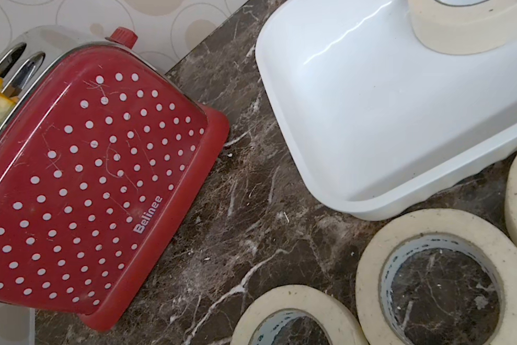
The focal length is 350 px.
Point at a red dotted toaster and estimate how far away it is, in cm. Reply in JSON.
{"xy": [80, 199], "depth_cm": 32.6}
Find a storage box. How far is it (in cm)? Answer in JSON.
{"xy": [357, 89], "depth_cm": 37.8}
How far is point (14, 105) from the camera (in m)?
0.294
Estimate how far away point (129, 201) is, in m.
0.362
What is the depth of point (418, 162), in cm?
31.8
